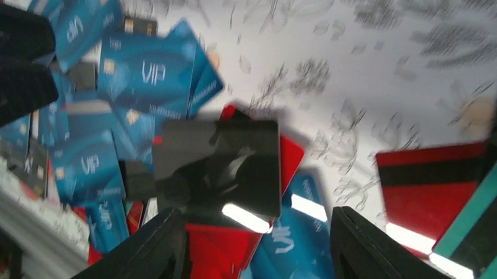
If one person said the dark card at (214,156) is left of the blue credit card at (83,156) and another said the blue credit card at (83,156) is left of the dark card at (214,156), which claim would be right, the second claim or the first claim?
The second claim
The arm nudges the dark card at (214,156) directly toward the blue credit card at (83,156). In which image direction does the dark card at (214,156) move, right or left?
Left
